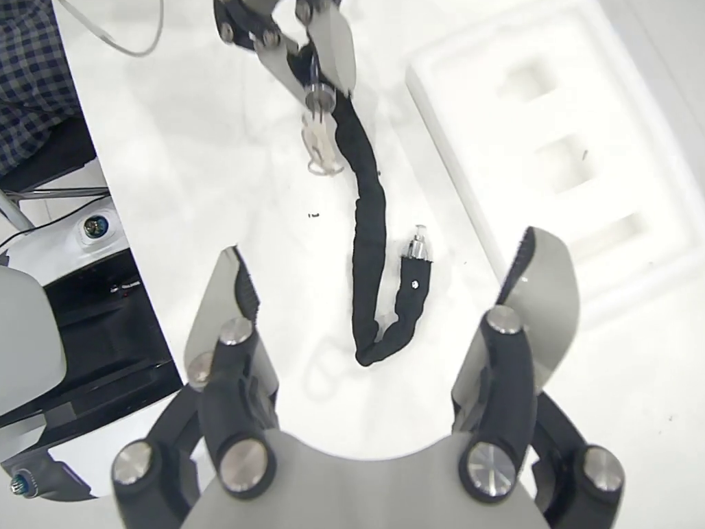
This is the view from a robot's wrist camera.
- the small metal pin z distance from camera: 35.0 centimetres
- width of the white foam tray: 22.7 centimetres
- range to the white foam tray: 31.8 centimetres
